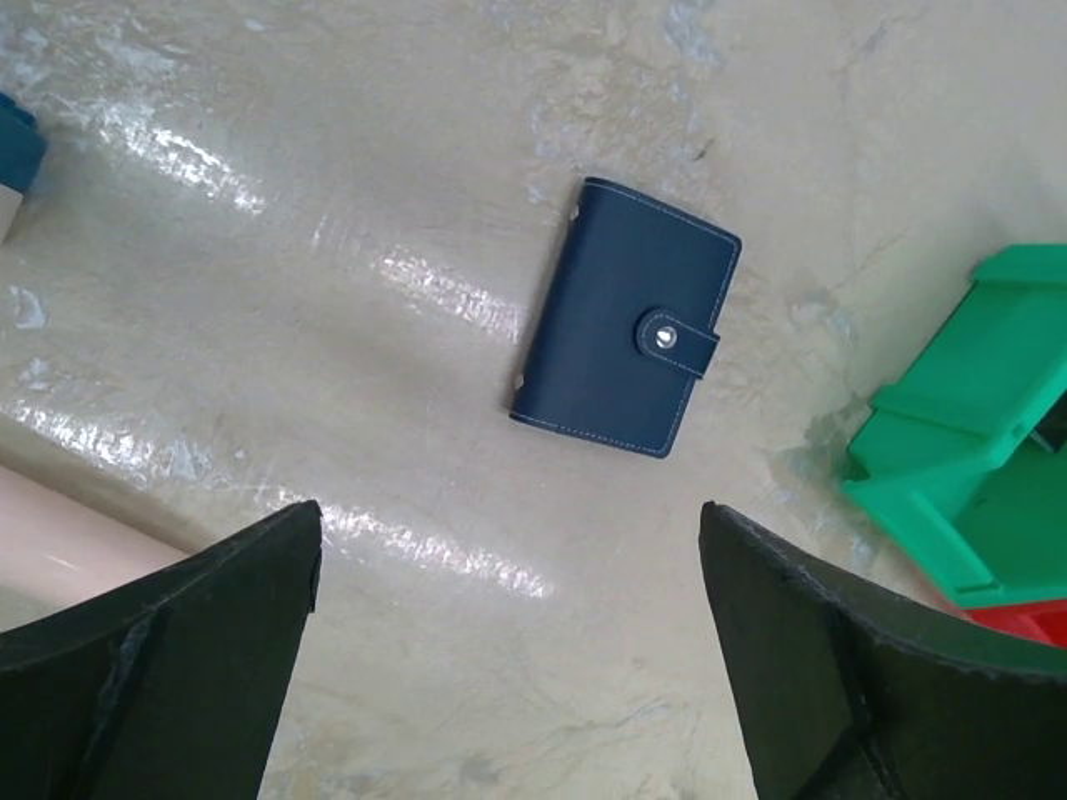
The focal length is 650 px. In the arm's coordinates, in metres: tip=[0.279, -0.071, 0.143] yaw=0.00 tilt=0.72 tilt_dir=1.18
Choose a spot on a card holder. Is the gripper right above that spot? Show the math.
Card holder: at (624, 345)
Spot straight below the gripper: (421, 408)
Error right in the image ≈ 0.082 m
Error up in the image ≈ 0.026 m
Image right, in the arm's axes = (cos(yaw), sin(yaw)) = (cos(0.00), sin(0.00)) = (1.000, 0.000)
Image up, in the arm's axes = (-sin(yaw), cos(yaw)) = (0.000, 1.000)
Move = error right * image right + error up * image up = 0.082 * (1.000, 0.000) + 0.026 * (0.000, 1.000) = (0.082, 0.026) m
Goal = tip + move = (0.279, -0.071) + (0.082, 0.026) = (0.361, -0.045) m
Length of the move = sqrt(0.082^2 + 0.026^2) = 0.086 m
Lined up (within 0.02 m)? 0.086 >= 0.02, so no
